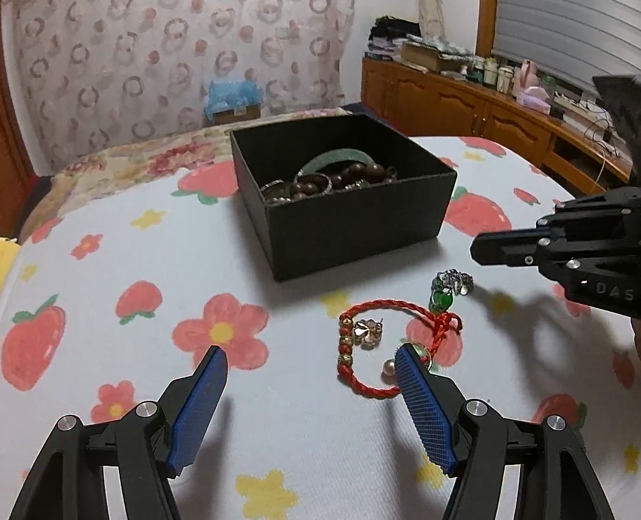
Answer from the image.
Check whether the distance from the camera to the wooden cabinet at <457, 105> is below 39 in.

no

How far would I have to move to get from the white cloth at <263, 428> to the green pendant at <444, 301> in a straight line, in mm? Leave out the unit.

121

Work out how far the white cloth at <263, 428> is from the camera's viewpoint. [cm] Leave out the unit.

11.8

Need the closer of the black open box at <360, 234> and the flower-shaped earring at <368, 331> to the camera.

flower-shaped earring

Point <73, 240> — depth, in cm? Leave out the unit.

21.3

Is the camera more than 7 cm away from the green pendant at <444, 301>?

yes

